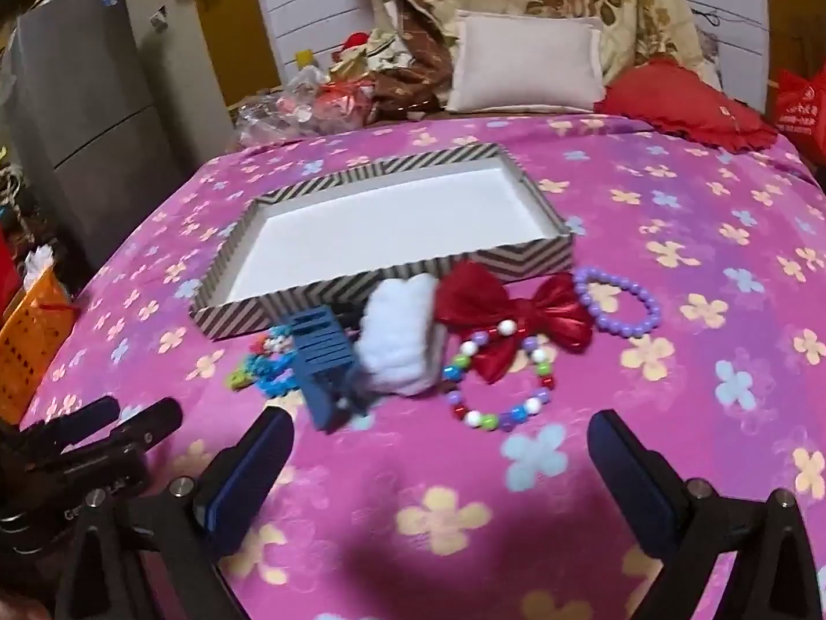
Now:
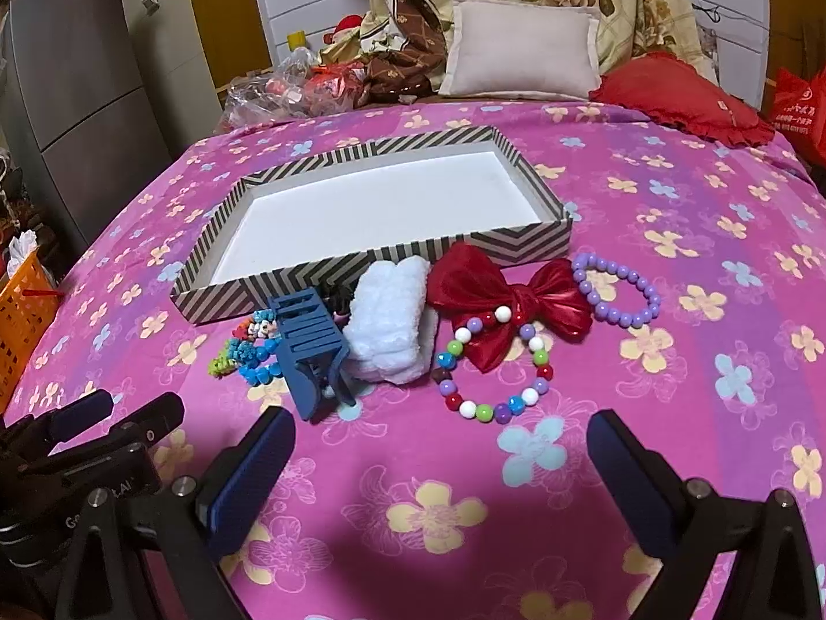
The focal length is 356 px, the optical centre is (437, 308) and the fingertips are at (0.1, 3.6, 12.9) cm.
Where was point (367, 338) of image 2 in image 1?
[378, 352]
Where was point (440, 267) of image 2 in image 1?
[447, 284]
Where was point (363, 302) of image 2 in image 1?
[374, 318]
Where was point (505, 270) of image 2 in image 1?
[509, 285]
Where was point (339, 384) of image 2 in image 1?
[351, 396]
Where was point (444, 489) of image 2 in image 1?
[450, 493]
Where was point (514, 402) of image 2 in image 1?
[518, 411]
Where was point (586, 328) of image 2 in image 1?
[588, 339]
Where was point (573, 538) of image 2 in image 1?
[573, 539]
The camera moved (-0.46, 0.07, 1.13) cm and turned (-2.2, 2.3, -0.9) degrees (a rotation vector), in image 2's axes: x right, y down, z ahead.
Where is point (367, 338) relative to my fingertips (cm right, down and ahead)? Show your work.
In image 1: (378, 352)
Lens distortion: small
With the camera's turn undone = (378, 352) rotated by (2.2, -2.3, 0.9) degrees = (363, 337)
Parallax in x = 363 - 367 = -4 px, too small to triangulate
Depth by eye ~ 18.6 cm
Right of the camera = (x - centre x) * depth / focal length = (367 - 437) * 18.6 / 356 = -3.7 cm
Down from the camera = (y - centre y) * depth / focal length = (338 - 308) * 18.6 / 356 = 1.6 cm
Offset = (right, down, depth) - fingertips = (-3.7, 1.6, 18.6) - (0.1, 3.6, 12.9) = (-3.8, -2.0, 5.7) cm
If I closed now, would that point be between the fingertips? no
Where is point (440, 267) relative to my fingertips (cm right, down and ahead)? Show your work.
In image 1: (447, 284)
Lens distortion: small
With the camera's turn undone = (447, 284) rotated by (2.2, -2.3, 0.9) degrees = (433, 270)
Parallax in x = 433 - 440 = -7 px, too small to triangulate
Depth by eye ~ 22.1 cm
Right of the camera = (x - centre x) * depth / focal length = (440 - 437) * 22.1 / 356 = 0.2 cm
Down from the camera = (y - centre y) * depth / focal length = (267 - 308) * 22.1 / 356 = -2.5 cm
Offset = (right, down, depth) - fingertips = (0.2, -2.5, 22.1) - (0.1, 3.6, 12.9) = (0.1, -6.1, 9.2) cm
If I closed now, would that point be between the fingertips? no
